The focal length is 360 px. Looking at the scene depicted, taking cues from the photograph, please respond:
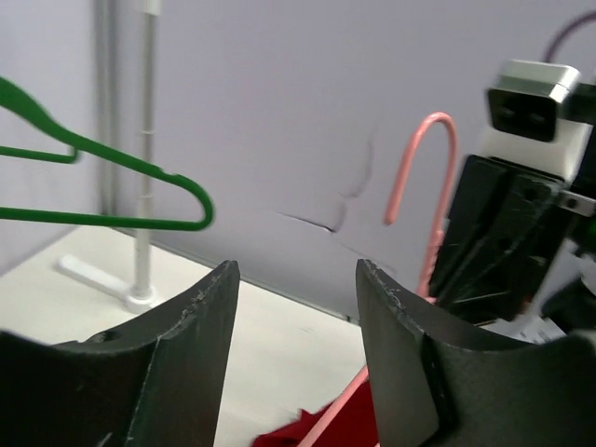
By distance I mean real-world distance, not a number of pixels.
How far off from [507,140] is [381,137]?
1.523 ft

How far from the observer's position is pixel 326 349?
731 millimetres

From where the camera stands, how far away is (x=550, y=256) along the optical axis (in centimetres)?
21.8

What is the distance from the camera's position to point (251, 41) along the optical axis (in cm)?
65.5

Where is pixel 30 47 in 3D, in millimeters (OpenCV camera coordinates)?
(-413, -278, 578)

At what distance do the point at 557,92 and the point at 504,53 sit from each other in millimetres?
473

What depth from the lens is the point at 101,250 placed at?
31.30 inches

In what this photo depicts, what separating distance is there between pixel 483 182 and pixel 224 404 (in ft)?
1.742

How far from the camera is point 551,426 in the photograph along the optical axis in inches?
1.59

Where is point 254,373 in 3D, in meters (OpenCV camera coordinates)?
(-0.067, 0.266, 0.645)

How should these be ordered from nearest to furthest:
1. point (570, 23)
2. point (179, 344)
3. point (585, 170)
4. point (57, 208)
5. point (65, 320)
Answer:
point (179, 344), point (585, 170), point (570, 23), point (65, 320), point (57, 208)

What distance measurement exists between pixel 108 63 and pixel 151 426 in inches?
32.06

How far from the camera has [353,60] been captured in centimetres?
63.0

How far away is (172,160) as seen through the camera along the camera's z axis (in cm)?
80.8

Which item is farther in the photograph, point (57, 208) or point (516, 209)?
point (57, 208)

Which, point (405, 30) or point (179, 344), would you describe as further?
point (405, 30)

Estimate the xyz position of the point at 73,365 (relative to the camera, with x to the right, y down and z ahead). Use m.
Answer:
(-0.027, 0.018, 0.045)

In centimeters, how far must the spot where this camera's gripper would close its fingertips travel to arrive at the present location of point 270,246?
70.6

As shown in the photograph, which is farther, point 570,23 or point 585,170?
point 570,23

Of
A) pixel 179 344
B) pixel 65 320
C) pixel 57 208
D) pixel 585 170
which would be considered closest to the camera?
pixel 179 344

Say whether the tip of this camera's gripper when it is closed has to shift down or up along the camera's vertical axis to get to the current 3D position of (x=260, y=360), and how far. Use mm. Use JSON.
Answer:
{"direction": "down", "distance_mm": 235}

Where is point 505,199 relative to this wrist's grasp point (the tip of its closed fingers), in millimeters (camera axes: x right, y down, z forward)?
(134, -33, 73)

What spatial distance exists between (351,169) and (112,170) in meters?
0.555

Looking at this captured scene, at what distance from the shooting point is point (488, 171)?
225mm

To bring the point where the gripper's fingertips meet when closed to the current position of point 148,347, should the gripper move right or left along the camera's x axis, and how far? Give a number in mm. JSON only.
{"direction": "left", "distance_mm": 24}

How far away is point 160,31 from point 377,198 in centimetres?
52.4

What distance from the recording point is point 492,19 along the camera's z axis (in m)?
0.556
